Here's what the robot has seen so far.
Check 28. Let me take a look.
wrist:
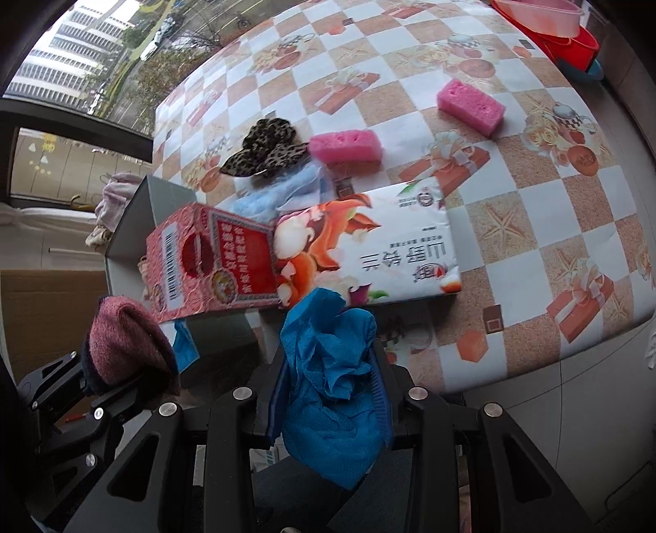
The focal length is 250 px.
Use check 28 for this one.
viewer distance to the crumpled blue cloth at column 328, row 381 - 94 mm
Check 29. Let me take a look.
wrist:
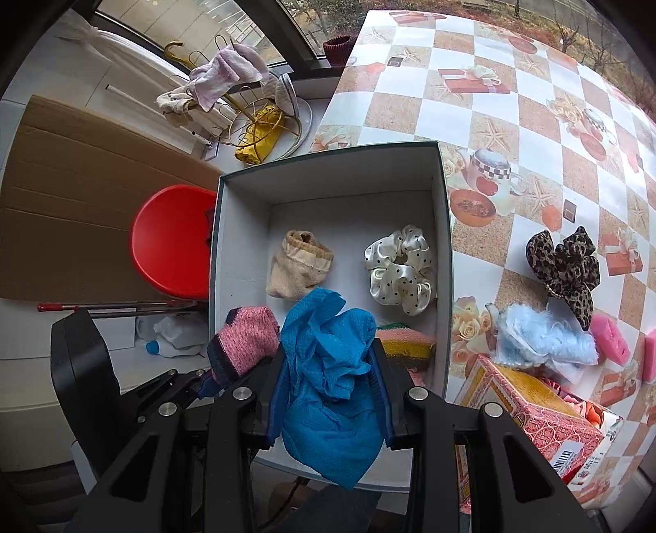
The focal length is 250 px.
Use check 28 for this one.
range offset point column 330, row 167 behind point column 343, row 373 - 181 mm
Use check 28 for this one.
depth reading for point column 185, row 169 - 383 mm
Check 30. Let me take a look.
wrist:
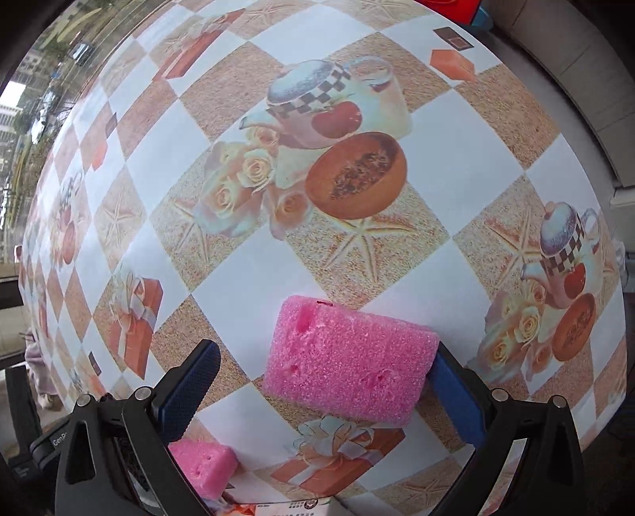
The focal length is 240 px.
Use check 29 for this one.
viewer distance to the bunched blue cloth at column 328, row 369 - 96 mm
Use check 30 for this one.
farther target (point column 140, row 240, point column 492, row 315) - Point column 140, row 240
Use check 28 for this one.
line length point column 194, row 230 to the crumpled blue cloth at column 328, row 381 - 129 mm
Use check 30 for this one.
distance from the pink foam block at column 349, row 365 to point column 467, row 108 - 149 mm
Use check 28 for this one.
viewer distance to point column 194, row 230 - 149 mm
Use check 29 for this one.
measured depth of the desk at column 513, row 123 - 209 mm
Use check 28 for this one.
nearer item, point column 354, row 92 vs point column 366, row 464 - Point column 366, row 464
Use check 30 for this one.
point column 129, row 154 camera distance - 136 mm
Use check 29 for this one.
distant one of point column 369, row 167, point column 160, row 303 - Point column 160, row 303
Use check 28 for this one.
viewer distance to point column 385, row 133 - 249 mm
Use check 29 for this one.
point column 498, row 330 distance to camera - 200 mm
